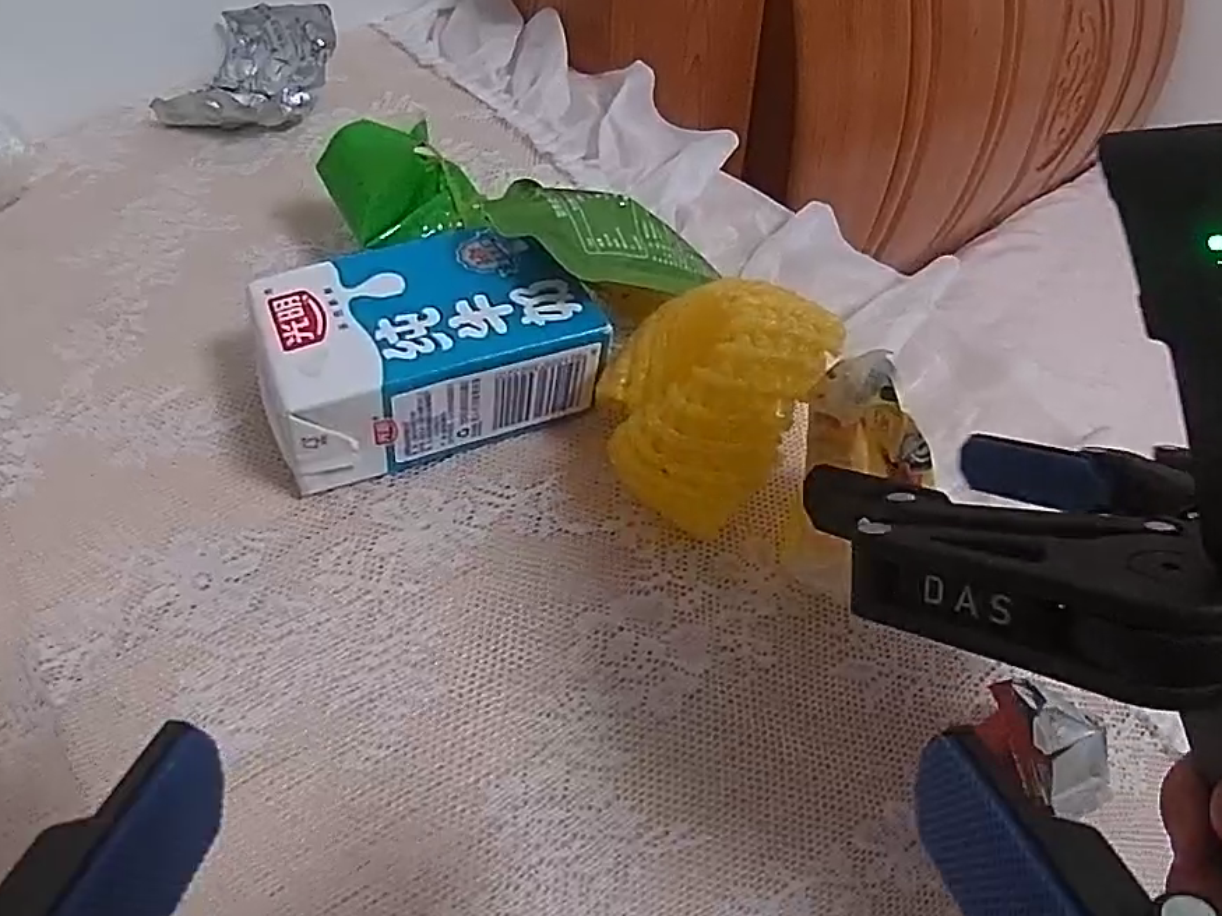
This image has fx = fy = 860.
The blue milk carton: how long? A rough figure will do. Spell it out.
Eleven centimetres.
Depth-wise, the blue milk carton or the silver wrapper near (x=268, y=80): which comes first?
The blue milk carton.
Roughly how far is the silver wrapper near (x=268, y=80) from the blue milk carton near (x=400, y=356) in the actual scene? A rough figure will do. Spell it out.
Twenty-five centimetres.
